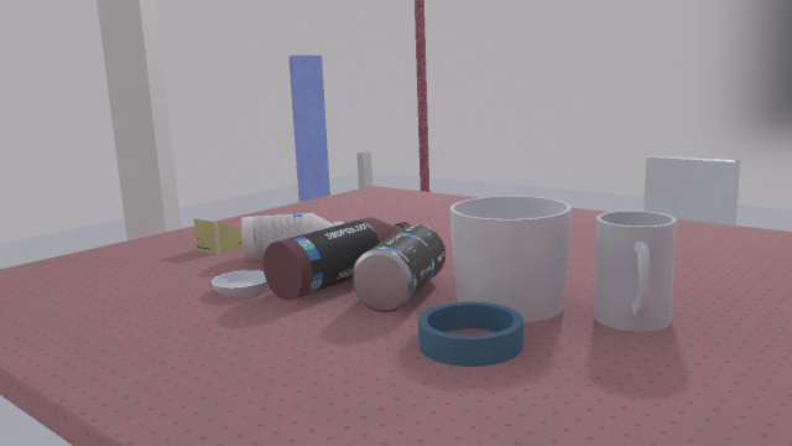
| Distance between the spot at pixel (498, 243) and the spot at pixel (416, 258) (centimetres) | 10.1 |
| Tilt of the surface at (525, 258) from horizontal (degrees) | 88 |
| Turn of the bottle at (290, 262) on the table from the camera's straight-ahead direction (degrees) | 42 |
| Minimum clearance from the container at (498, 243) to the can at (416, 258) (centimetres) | 2.9 |
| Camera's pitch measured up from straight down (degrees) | 77 |
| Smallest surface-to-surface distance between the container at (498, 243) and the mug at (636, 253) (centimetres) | 2.6 |
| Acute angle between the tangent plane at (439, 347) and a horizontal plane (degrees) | 90 |
